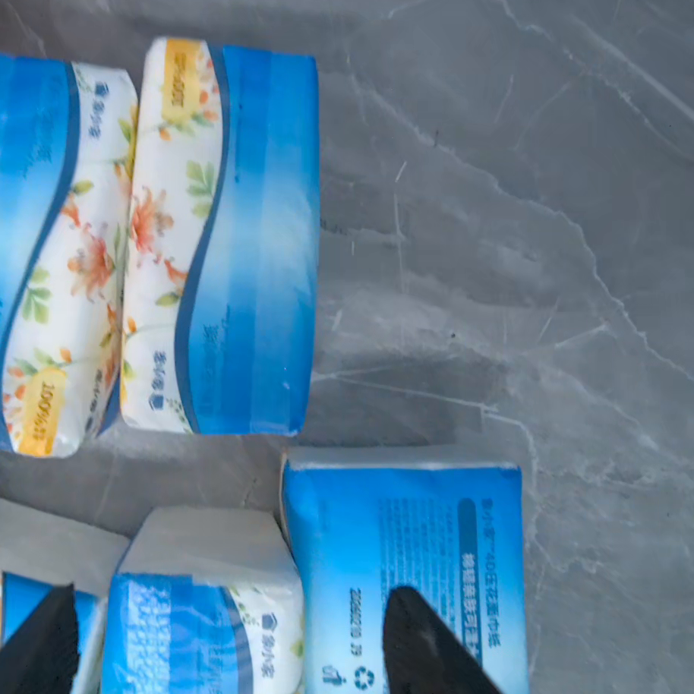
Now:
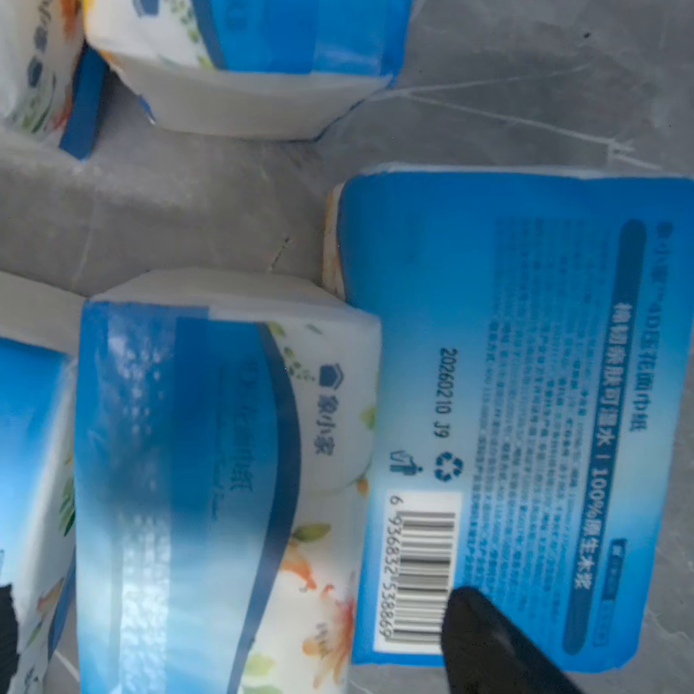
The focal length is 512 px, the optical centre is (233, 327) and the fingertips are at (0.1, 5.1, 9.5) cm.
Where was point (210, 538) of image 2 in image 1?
out of view
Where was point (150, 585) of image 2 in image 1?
out of view
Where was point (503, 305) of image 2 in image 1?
[388, 558]
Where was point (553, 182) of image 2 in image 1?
[413, 473]
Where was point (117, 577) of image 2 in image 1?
out of view
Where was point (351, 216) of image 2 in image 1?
[287, 491]
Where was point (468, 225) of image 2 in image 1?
[360, 505]
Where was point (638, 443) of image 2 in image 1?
[496, 655]
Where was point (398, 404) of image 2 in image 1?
[324, 631]
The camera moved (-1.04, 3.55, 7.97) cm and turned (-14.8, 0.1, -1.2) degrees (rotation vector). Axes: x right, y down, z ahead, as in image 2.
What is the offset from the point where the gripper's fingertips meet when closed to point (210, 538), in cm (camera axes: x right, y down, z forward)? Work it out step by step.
In image 1: out of view, so can't triangulate
Estimated depth ≈ 10.9 cm
Right of the camera ≈ -0.5 cm
Down from the camera ≈ 4.2 cm
Offset = (right, down, depth) − fingertips = (-0.5, 4.2, 10.9) − (0.1, 5.1, 9.5) = (-0.6, -0.9, 1.4) cm
Between the fingers? no
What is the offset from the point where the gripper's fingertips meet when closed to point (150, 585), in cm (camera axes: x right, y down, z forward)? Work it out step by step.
In image 1: out of view, so can't triangulate
Estimated depth ≈ 11.0 cm
Right of the camera ≈ -1.8 cm
Down from the camera ≈ 5.2 cm
Offset = (right, down, depth) − fingertips = (-1.8, 5.2, 11.0) − (0.1, 5.1, 9.5) = (-1.9, 0.1, 1.5) cm
Between the fingers? maybe
